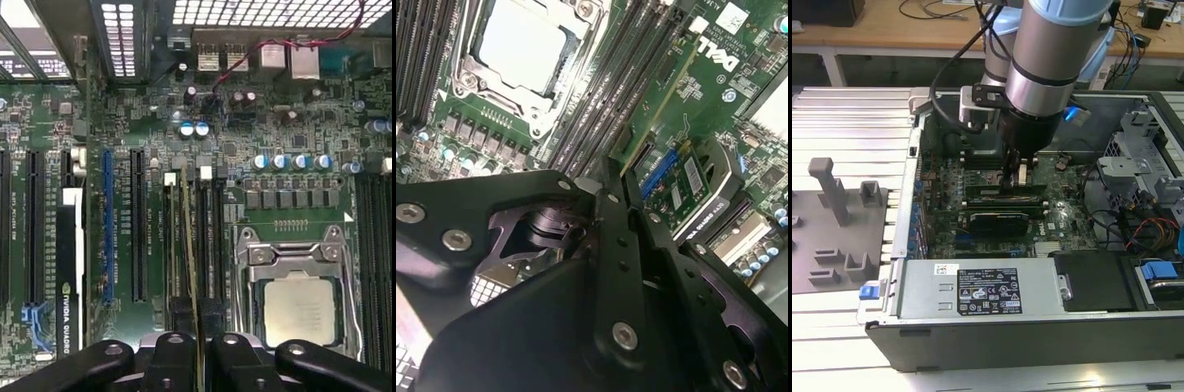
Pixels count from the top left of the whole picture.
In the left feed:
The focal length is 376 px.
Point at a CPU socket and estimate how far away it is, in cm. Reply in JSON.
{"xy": [298, 302], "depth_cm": 22.5}
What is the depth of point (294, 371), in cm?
10.4
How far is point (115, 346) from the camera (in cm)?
10.6
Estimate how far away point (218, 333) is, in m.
0.126
